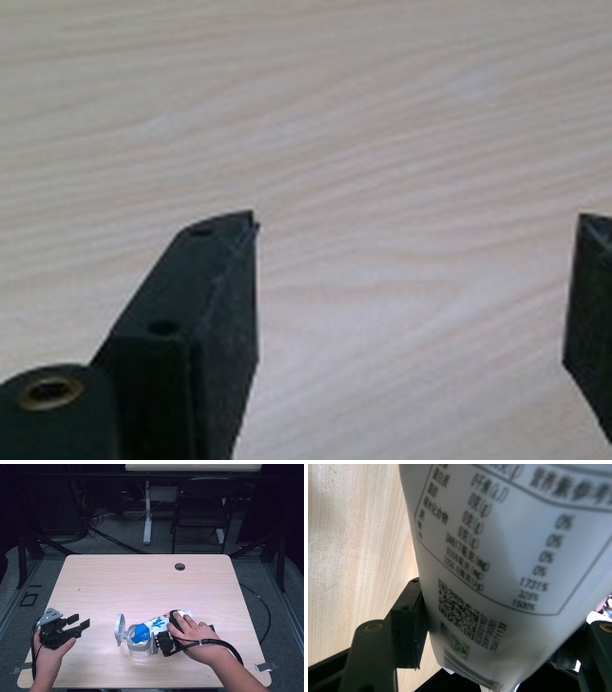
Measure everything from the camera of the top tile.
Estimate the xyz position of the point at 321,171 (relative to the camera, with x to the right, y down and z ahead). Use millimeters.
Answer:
(7, -23, 296)

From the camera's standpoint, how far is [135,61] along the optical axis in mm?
328

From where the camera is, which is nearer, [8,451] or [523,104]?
[8,451]

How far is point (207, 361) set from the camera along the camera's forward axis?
0.083 metres

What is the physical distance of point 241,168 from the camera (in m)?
0.291

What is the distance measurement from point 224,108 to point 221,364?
0.777ft

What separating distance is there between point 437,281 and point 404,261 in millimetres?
15

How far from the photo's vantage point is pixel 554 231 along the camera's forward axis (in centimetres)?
28.8

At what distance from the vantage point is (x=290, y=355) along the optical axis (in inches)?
9.30

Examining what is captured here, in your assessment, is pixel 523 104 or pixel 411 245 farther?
pixel 523 104

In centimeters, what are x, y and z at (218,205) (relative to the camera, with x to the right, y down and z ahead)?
(-3.2, -0.9, 27.7)

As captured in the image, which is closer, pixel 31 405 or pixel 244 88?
pixel 31 405

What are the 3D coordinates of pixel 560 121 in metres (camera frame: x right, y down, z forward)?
(0.122, -0.052, 0.339)

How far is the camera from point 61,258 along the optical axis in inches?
9.95

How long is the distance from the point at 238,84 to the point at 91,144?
71 millimetres

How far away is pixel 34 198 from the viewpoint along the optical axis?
0.269 m

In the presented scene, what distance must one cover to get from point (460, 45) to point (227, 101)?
13.1cm

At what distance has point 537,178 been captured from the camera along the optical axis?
0.309m

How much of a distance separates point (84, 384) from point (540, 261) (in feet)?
0.757

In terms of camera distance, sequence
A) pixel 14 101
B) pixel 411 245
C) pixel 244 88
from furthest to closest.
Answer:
pixel 244 88 > pixel 14 101 > pixel 411 245

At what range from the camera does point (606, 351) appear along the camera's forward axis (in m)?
0.096

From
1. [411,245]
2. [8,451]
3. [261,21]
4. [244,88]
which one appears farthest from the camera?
[261,21]

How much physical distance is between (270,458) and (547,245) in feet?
0.468
